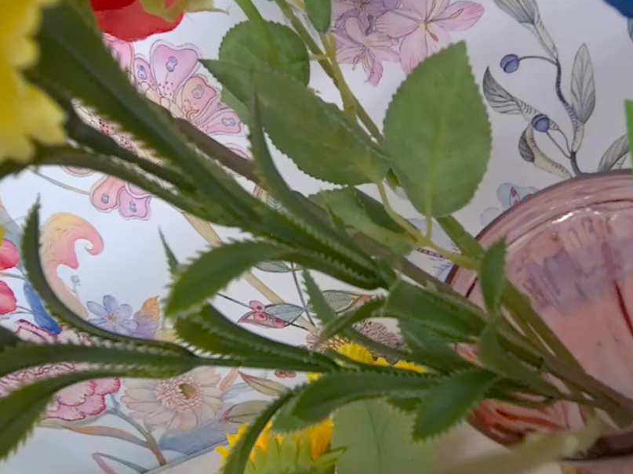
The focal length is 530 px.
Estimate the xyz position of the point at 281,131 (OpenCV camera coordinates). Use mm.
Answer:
(-10, -32, 173)

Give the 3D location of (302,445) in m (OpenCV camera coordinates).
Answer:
(-0.007, 0.127, 0.347)

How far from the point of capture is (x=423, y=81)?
152 mm

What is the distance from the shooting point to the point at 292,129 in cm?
17.0

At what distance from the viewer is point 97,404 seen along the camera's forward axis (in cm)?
58.9

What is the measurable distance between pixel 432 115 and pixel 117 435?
581 mm

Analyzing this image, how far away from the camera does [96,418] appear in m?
0.604

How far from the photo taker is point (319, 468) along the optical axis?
1.123 ft

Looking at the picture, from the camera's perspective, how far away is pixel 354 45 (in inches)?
13.45

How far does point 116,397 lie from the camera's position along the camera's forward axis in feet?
1.898

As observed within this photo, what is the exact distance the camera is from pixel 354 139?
0.162 meters

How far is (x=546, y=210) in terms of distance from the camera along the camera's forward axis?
18.2 centimetres

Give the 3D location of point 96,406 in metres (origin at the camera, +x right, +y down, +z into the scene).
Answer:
(-0.231, 0.168, 0.592)
